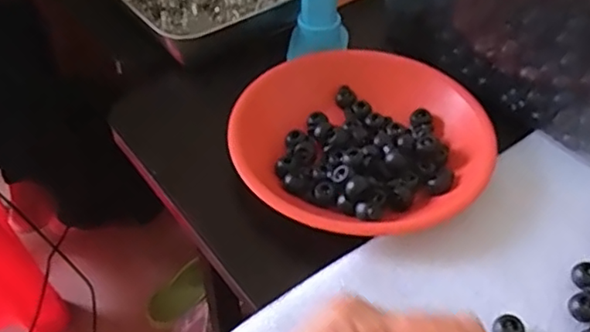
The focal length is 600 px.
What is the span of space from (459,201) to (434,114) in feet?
0.340

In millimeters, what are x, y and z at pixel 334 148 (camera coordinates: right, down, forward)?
(30, -14, 459)

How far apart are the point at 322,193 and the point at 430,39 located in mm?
187

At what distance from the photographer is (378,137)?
0.468 meters

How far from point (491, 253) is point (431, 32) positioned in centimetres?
21.3

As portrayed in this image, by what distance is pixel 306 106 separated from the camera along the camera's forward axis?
0.498m

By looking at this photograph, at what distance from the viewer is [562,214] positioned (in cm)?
42.6

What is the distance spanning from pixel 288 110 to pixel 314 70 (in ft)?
0.159

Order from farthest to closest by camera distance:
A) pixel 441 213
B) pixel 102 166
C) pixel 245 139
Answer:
pixel 102 166, pixel 245 139, pixel 441 213

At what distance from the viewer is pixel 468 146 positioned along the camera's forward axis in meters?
0.464

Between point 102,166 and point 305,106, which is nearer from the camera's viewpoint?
point 305,106

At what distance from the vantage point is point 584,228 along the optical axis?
417 mm

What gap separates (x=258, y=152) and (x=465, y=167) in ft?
0.508

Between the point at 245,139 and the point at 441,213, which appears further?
the point at 245,139

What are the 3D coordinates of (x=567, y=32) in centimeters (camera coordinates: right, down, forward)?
(21.3, -10.4, 47.6)

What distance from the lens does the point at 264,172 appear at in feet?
1.467

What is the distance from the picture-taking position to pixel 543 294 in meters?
0.381

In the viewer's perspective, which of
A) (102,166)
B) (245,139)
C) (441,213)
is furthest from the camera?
(102,166)

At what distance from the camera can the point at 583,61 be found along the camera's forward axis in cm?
46.9

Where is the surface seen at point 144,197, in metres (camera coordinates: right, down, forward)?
(-0.264, 0.056, 1.059)

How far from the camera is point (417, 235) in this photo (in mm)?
407

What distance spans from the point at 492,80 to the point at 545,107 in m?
0.051

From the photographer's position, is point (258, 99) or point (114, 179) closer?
point (258, 99)
